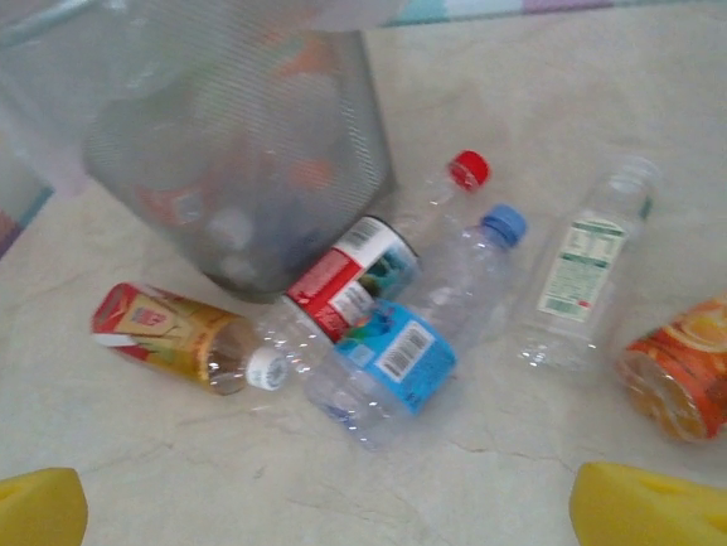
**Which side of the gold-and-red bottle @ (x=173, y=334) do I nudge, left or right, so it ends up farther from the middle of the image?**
Right.

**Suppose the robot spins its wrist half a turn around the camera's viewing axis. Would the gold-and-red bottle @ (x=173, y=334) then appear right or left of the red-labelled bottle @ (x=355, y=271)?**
Right.

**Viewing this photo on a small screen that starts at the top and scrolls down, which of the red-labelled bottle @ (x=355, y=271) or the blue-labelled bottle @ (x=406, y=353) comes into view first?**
The red-labelled bottle.

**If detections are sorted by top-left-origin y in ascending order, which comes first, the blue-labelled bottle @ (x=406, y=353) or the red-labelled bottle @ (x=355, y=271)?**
The red-labelled bottle.

